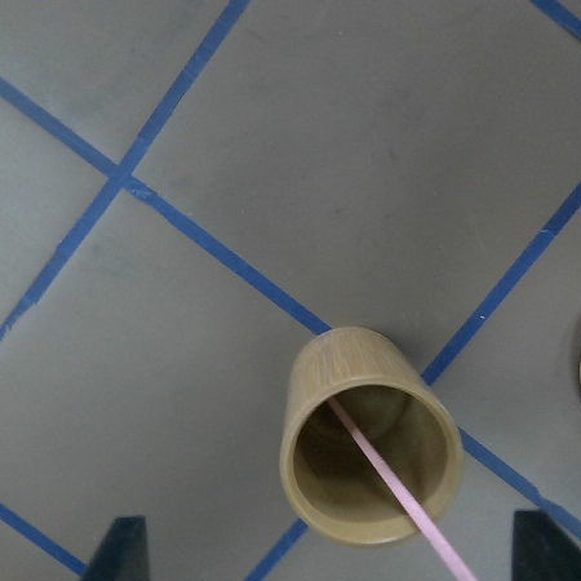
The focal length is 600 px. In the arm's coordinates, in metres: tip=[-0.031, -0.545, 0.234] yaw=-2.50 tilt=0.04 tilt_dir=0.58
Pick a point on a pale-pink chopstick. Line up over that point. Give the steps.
Pale-pink chopstick: pixel (416, 514)
Where the gripper would land: (313, 366)
Gap right in the picture ≈ 0.043 m
Gap up in the picture ≈ -0.043 m
Picture right, in the arm's axes = (cos(yaw), sin(yaw)) = (cos(-2.50), sin(-2.50)) = (-0.801, -0.598)
Picture up, in the arm's axes = (-sin(yaw), cos(yaw)) = (0.598, -0.801)
Move = gap right × picture right + gap up × picture up = 0.043 × (-0.801, -0.598) + (-0.043) × (0.598, -0.801) = (-0.060, 0.009) m
Goal = tip + move = (-0.031, -0.545) + (-0.060, 0.009) = (-0.091, -0.536) m
Distance to move = √((-0.060)² + 0.009²) = 0.061 m
Lined up already (within 0.02 m)? 0.061 ≥ 0.02, so no
